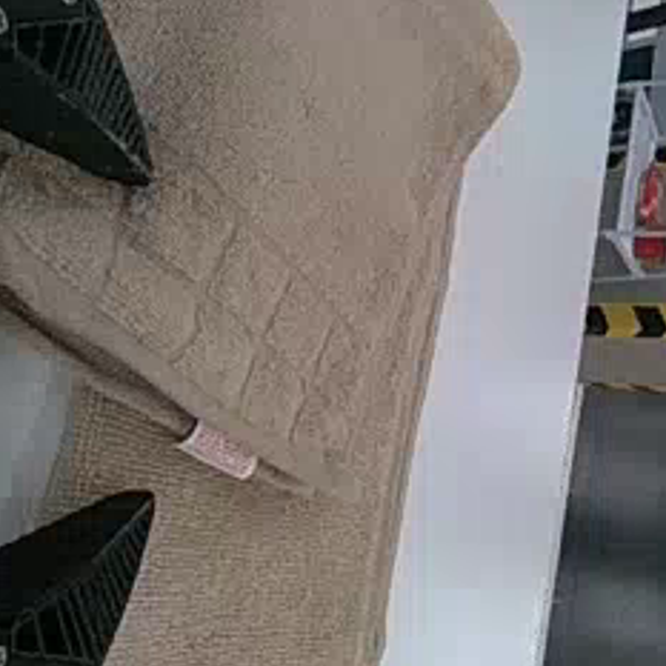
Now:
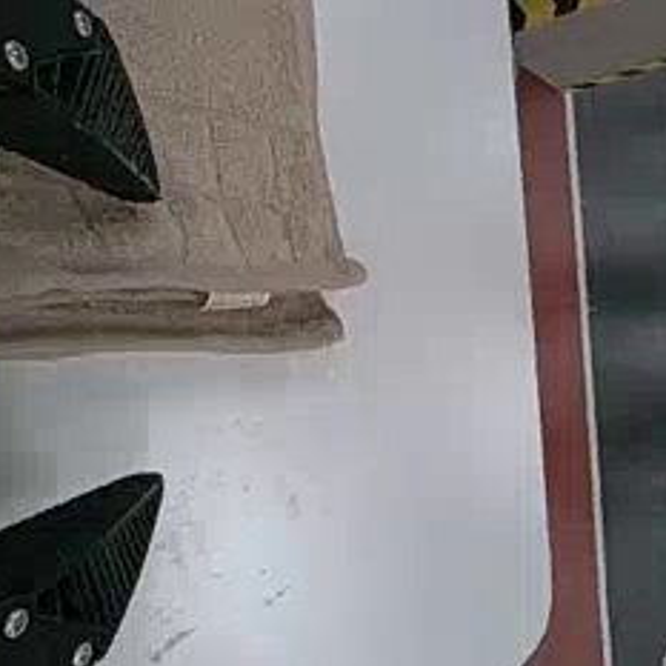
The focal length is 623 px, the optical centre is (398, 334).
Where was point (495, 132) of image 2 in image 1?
out of view
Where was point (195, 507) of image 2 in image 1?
out of view
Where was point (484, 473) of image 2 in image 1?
out of view
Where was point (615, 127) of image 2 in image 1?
[616, 415]
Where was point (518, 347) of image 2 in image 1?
out of view
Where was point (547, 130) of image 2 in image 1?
hidden
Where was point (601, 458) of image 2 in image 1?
out of view
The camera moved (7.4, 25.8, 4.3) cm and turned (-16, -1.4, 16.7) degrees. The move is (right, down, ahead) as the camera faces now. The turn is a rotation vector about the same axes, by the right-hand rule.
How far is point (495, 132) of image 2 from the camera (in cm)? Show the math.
In image 1: out of view, so can't triangulate
Depth ≈ 43.0 cm
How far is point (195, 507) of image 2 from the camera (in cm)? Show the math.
In image 1: out of view, so can't triangulate
Depth ≈ 22.4 cm
